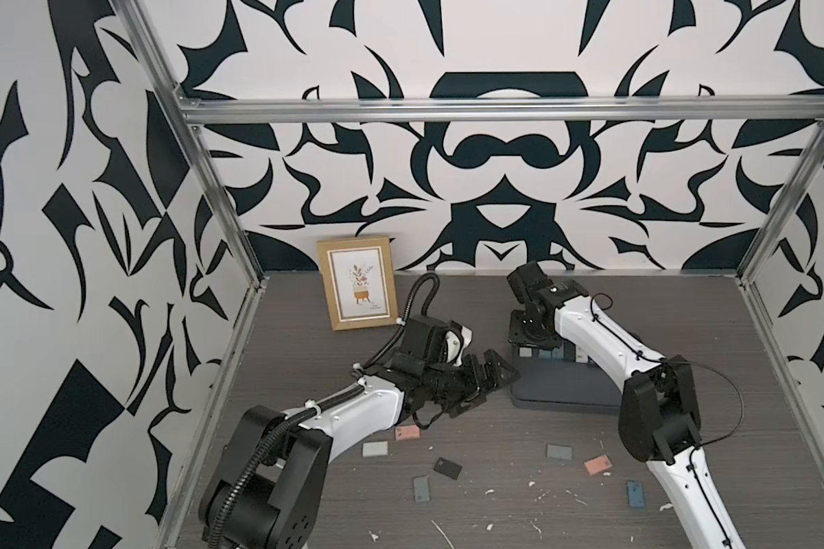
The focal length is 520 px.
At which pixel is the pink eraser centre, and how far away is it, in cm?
(601, 463), 92.7 cm
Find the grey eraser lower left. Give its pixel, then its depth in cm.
(420, 484), 90.1 cm
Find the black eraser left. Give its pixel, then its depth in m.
(447, 468), 0.930 m
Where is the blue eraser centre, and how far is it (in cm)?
(634, 488), 89.5 cm
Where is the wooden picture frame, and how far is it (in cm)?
(361, 283), 108.1 cm
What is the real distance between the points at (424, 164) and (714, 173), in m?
0.598
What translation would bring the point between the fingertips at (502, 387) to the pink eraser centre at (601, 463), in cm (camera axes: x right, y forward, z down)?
17.7, 2.8, 13.9
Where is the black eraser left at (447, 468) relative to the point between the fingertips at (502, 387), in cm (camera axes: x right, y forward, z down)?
-9.7, 3.1, 14.8
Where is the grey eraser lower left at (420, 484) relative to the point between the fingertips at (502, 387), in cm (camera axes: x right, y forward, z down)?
-14.1, 0.1, 16.9
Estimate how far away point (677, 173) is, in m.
1.071
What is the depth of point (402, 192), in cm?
110.7
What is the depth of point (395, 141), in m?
1.010
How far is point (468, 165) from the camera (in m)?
1.050
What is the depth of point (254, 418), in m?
0.505
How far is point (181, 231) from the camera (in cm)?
97.5
